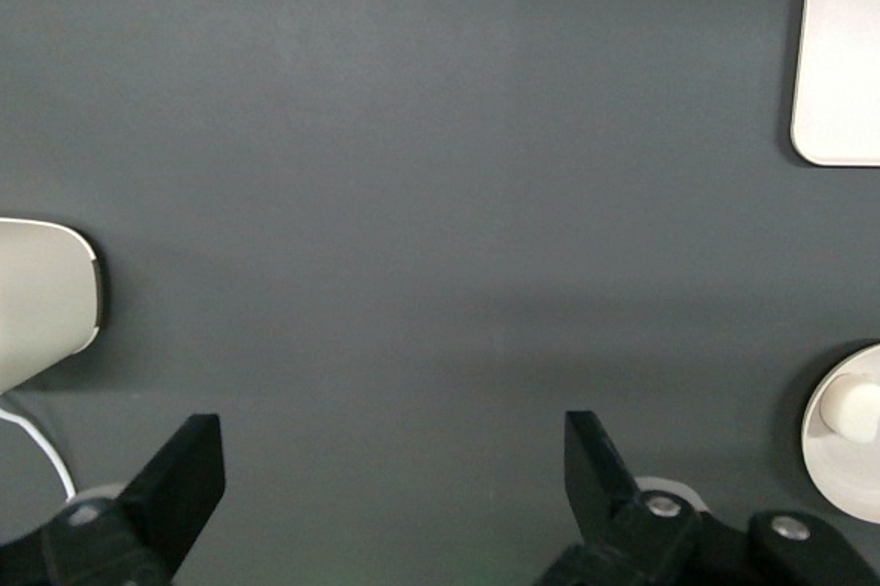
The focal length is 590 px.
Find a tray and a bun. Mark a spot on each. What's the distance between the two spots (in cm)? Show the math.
Tray: at (861, 53), depth ≈ 54.5 cm
Bun: at (853, 409), depth ≈ 56.3 cm
Difference across the image ≈ 33.8 cm
Depth difference = 56.3 − 54.5 = 1.8 cm
Distance = √(difference across the image² + depth difference²) = √(33.8² + 1.8²) = 33.8 cm
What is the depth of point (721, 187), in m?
0.57
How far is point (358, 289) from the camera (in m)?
0.59
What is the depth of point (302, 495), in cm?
62.6
